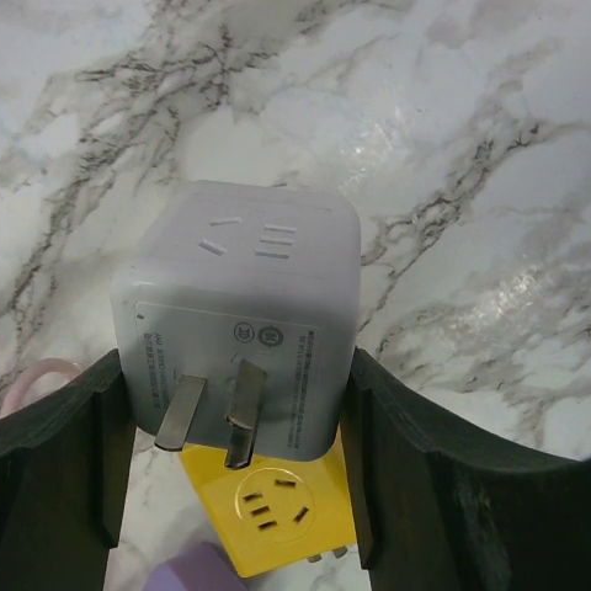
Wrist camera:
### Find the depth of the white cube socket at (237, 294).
101 mm

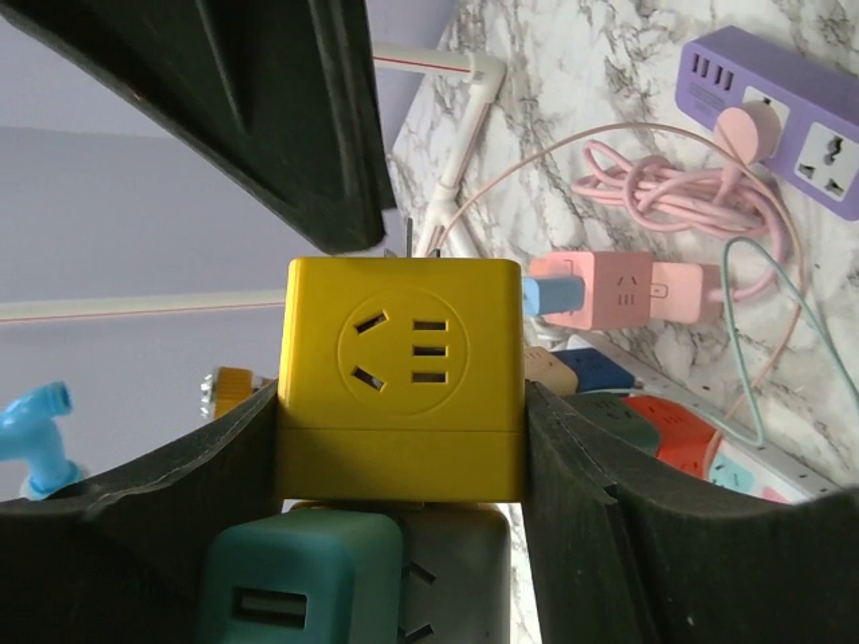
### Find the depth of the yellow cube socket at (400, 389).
122 mm

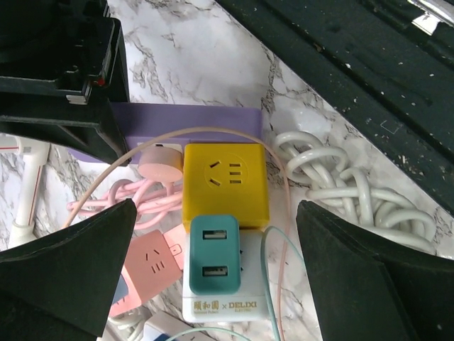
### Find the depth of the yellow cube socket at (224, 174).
196 mm

